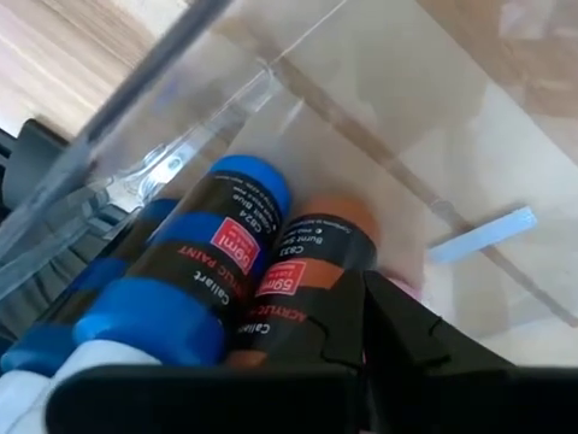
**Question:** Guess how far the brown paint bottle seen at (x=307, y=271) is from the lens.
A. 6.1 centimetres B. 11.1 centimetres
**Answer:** B

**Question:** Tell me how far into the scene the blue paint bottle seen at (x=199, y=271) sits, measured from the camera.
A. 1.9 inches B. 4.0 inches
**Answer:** B

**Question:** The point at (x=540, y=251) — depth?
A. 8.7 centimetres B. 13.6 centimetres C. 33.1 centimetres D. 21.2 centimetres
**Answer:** B

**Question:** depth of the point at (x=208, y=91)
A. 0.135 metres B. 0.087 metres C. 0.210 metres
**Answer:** A

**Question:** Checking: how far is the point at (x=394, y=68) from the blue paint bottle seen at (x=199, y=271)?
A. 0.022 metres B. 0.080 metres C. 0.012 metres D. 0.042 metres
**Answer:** B

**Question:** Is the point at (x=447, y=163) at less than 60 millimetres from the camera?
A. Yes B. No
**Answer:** B

